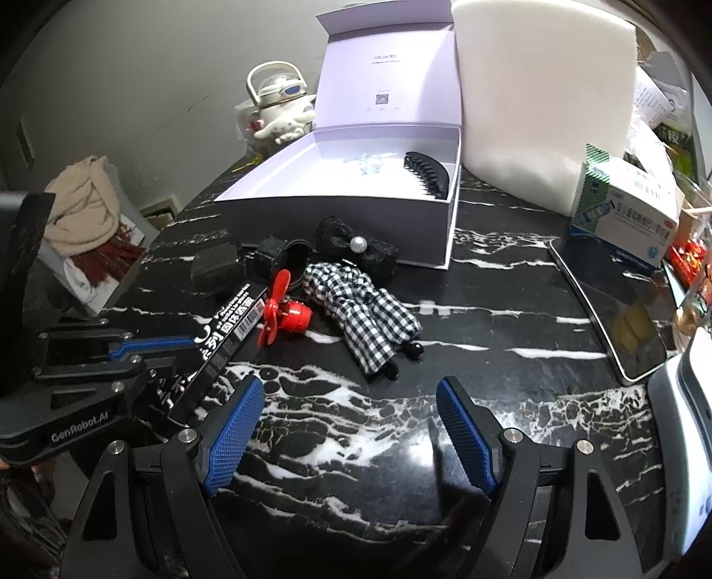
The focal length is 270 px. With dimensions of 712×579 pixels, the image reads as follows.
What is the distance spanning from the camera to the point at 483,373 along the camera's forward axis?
144 mm

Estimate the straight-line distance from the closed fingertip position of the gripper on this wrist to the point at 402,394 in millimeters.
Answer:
36

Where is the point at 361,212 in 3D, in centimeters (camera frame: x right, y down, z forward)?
(0.7, -6.7, 19.3)

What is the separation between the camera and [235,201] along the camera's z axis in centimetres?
22.9

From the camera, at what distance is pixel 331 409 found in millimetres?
148

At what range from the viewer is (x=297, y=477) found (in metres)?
0.123

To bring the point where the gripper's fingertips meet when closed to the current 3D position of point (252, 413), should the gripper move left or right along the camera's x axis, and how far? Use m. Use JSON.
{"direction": "left", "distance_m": 0.042}

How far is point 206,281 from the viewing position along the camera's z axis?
202 mm

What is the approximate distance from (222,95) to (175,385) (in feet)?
2.527

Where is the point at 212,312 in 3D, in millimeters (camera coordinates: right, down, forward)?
(-121, 7, 218)

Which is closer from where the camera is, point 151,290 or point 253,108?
point 151,290

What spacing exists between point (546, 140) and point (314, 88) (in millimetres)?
552

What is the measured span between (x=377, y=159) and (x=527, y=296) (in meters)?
0.290

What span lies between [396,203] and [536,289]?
0.125m

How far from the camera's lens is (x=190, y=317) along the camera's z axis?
21.9 cm

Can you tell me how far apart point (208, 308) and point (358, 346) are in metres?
0.148

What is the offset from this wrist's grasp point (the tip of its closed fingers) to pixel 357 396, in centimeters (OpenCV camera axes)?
(0.3, 1.6, 2.2)

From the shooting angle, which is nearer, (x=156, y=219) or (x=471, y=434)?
(x=471, y=434)

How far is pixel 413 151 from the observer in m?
0.335

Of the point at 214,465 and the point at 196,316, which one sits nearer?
the point at 214,465

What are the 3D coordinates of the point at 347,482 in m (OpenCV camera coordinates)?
(-0.002, 0.091, 0.119)

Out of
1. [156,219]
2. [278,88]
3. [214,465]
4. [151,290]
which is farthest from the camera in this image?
[156,219]

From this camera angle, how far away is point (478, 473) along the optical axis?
0.218 feet

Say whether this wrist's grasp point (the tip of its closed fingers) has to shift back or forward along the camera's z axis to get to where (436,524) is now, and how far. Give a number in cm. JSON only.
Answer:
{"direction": "back", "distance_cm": 3.3}

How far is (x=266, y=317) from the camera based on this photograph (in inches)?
6.64

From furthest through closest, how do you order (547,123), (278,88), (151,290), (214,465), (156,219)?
(156,219) → (278,88) → (151,290) → (547,123) → (214,465)

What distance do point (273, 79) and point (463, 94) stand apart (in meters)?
0.291
